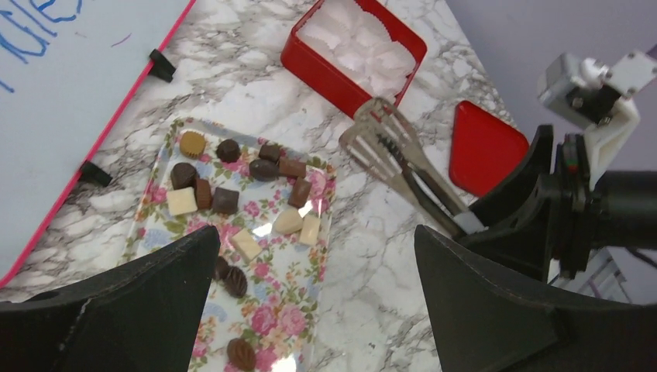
> which one is more distant the surface at (x=581, y=287) or the surface at (x=85, y=171)
Options: the surface at (x=581, y=287) | the surface at (x=85, y=171)
the surface at (x=581, y=287)
> Range to the surface at (x=455, y=246)?
Options: 39.7cm | 11.4cm | 6.1cm | 21.3cm
11.4cm
> Is the surface at (x=583, y=81) less than 8cm away from where the picture was taken?
Options: No | Yes
No
> Along the viewing direction, how far away is the surface at (x=273, y=340)?
Options: 11.9cm | 6.7cm | 36.8cm | 20.9cm
36.8cm
> What's the as-the-crow-flies distance from the surface at (x=273, y=340) to the surface at (x=73, y=155)?
Options: 59.3cm | 5.8cm | 12.5cm | 27.3cm
27.3cm
> Checking: how far is the surface at (x=73, y=155) from my camera right now?
Options: 56.7cm | 31.4cm | 17.4cm | 102.3cm
31.4cm
> So how far away from us is the surface at (x=455, y=247) in this picture?
Options: 34.8cm | 19.9cm | 11.4cm
11.4cm
> The surface at (x=581, y=287) from the surface at (x=455, y=247), distance?
Options: 67.5cm | 137.0cm
67.5cm
